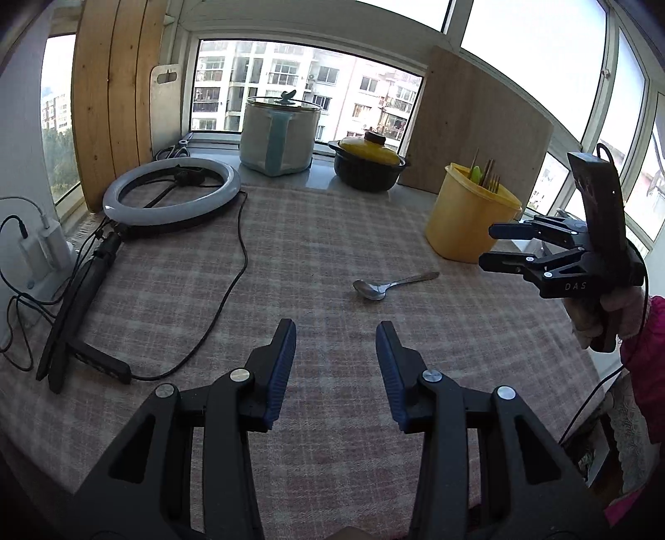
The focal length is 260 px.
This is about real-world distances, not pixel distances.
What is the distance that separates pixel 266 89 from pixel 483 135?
0.63 m

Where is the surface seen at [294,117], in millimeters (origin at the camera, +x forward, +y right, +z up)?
(429, -76, 276)

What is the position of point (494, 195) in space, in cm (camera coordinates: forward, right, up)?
(32.1, 24.1, 10.0)

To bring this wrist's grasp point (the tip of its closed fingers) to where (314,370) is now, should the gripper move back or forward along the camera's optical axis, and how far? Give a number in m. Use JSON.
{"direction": "forward", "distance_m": 0.087}

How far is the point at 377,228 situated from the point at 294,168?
232 millimetres

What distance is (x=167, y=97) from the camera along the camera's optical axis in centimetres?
42.4

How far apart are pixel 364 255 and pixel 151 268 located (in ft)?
0.94

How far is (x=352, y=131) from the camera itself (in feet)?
2.24

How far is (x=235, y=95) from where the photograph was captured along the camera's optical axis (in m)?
0.56

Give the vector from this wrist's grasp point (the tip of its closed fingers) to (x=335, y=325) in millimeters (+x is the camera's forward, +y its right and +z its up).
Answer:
(133, 2, -31)

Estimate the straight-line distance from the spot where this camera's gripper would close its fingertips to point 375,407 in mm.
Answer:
124

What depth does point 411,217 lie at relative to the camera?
0.51 m

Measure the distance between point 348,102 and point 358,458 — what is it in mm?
763

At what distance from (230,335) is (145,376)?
94mm

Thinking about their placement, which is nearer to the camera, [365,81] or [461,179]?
[461,179]

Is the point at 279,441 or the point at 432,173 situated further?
the point at 432,173

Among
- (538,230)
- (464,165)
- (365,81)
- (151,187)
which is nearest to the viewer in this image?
(538,230)

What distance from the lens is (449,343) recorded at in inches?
10.82

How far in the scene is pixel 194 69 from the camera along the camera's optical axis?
0.47 metres

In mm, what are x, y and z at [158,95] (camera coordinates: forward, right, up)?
(387, -399, 381)

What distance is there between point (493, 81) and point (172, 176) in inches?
33.82

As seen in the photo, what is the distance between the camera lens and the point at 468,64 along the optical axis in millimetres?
460

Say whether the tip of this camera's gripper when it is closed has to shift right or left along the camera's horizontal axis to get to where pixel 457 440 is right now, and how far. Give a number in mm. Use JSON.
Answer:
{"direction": "right", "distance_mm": 32}

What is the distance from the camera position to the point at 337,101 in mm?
617

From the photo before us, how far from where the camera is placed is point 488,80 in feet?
1.59

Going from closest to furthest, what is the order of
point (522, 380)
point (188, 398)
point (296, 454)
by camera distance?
point (188, 398), point (296, 454), point (522, 380)

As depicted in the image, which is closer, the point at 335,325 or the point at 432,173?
the point at 335,325
